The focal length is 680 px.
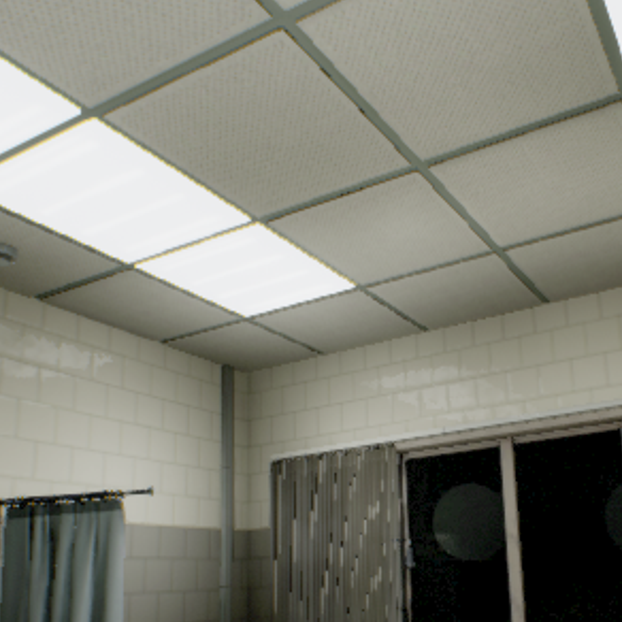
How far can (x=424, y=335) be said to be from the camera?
18.1ft

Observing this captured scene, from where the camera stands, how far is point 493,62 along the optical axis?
9.26 ft

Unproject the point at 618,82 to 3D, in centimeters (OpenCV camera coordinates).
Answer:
(129, -94, 287)

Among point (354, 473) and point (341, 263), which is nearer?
point (341, 263)

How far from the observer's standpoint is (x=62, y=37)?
9.58ft

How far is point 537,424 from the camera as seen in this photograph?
465 cm

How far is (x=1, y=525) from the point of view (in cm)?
444

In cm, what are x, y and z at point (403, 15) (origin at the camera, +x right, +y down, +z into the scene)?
(36, -102, 267)

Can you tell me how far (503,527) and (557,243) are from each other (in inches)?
83.3

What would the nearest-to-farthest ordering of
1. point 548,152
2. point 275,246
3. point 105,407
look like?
point 548,152 < point 275,246 < point 105,407

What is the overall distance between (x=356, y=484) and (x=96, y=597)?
217 cm

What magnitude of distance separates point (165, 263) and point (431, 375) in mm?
2111

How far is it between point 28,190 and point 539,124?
2.48m

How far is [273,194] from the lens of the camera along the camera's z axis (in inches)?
149

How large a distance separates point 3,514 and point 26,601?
729 mm

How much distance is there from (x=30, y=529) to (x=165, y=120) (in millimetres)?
2393

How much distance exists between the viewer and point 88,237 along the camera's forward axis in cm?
428

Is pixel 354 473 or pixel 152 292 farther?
pixel 354 473

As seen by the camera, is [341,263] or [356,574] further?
[356,574]

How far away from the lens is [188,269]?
4600mm

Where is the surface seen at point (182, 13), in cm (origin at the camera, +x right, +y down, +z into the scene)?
(-40, -98, 276)

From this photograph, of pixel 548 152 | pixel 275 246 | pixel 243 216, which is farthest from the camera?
pixel 275 246

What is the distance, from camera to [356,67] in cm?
291
